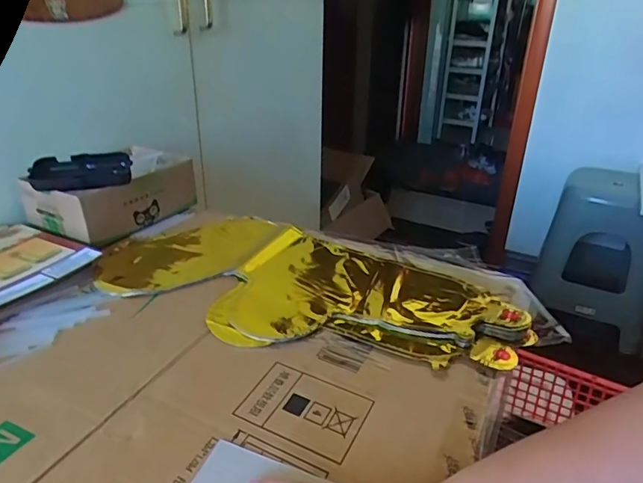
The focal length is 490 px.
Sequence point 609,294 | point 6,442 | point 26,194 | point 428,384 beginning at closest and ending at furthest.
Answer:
point 6,442
point 428,384
point 26,194
point 609,294

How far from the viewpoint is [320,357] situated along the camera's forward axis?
16.86 inches

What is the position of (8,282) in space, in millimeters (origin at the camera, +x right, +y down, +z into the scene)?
(-320, 42, 499)

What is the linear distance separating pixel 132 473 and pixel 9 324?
0.23 m

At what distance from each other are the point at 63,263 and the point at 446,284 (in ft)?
1.37

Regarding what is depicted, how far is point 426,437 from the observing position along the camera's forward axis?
0.36m

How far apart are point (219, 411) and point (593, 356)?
1888mm

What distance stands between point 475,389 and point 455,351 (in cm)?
3.9

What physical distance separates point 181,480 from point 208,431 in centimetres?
4.1

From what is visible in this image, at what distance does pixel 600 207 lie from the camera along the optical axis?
1856mm

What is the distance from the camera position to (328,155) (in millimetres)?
2175

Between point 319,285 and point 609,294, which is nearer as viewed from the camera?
point 319,285

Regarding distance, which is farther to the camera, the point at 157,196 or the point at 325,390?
the point at 157,196

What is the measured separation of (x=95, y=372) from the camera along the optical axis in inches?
15.78

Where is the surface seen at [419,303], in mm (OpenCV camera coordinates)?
(99, 63, 494)

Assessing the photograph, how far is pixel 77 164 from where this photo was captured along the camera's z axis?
619 millimetres

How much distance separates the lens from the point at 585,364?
1.88 m

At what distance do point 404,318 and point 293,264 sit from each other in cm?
14.3

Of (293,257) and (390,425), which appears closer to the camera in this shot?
(390,425)

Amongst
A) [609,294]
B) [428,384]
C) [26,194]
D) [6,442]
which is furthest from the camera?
[609,294]

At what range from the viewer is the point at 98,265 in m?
0.56

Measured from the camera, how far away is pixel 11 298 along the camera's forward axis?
0.48 m

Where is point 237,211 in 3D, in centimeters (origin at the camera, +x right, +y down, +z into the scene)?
(-25.4, -8.9, 147.3)
